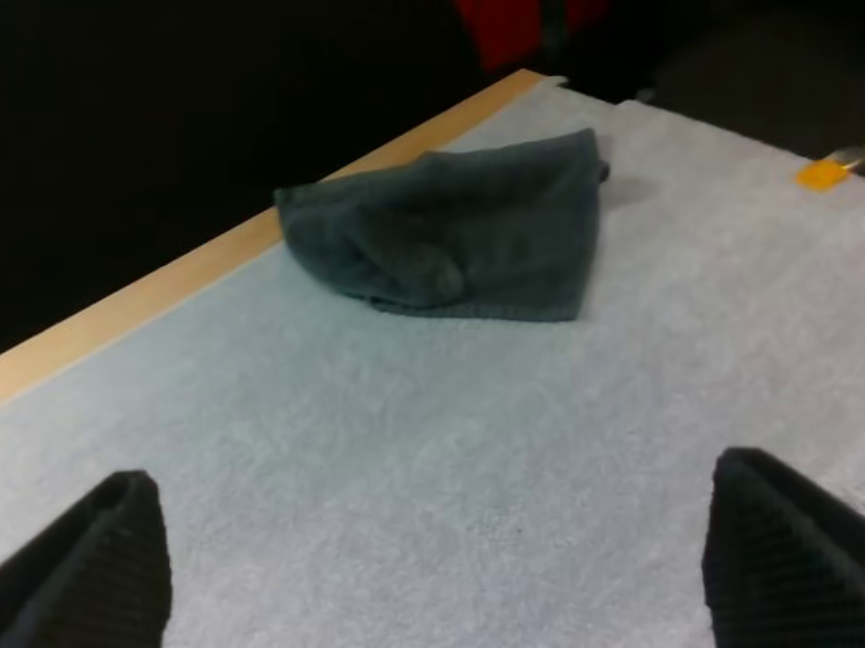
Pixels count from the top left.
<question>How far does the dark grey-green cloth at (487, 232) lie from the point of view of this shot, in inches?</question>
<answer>The dark grey-green cloth at (487, 232) sits about 27 inches away.</answer>
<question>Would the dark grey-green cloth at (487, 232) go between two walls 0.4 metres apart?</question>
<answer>yes</answer>
